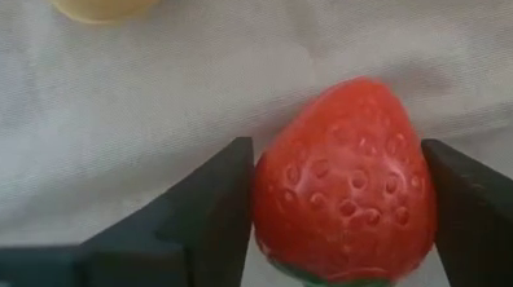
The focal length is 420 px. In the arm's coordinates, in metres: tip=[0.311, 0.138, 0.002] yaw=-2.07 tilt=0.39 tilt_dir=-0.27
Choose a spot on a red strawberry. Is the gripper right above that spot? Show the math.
Red strawberry: pixel (342, 188)
Spot straight below the gripper: (345, 161)
Offset right in the picture ≈ 0.000 m
Offset up in the picture ≈ -0.002 m
Picture right, in the arm's axes = (cos(yaw), sin(yaw)) = (cos(-2.07), sin(-2.07)) = (-0.479, -0.878)
Picture up, in the arm's axes = (-sin(yaw), cos(yaw)) = (0.878, -0.479)
Move = offset right × picture right + offset up × picture up = 0.000 × (-0.479, -0.878) + (-0.002) × (0.878, -0.479) = (-0.002, 0.001) m
Goal = tip + move = (0.311, 0.138) + (-0.002, 0.001) = (0.309, 0.139) m
Distance to move = √((-0.002)² + 0.001²) = 0.002 m
Lined up (within 0.02 m)? 0.002 < 0.02, so yes
